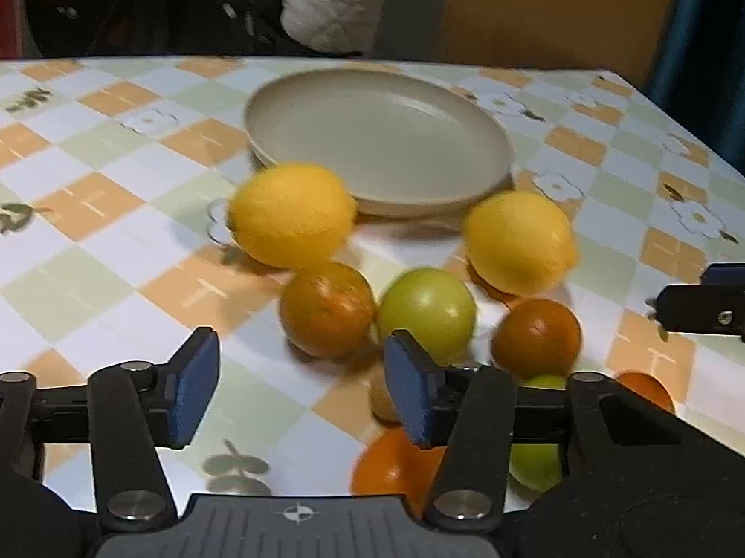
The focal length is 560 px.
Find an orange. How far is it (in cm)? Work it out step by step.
Position in the image: (326, 305)
Opposite edges: (317, 357), (336, 262)
Apparent size = sqrt((336 - 317)^2 + (357 - 262)^2) = 97 px
Actual size ≈ 4.4 cm
Depth = focal length * actual size / apparent size = 560 * 4.4 / 97 = 25.4 cm
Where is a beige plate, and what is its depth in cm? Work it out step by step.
Position in the image: (409, 145)
Opposite edges: (246, 124), (510, 162)
Apparent size = sqrt((510 - 246)^2 + (162 - 124)^2) = 267 px
Actual size ≈ 19.2 cm
Depth = focal length * actual size / apparent size = 560 * 19.2 / 267 = 40.3 cm
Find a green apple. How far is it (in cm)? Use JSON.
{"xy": [425, 302], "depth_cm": 23.5}
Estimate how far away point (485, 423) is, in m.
0.080
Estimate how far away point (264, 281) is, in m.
0.295
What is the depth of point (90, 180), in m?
0.356
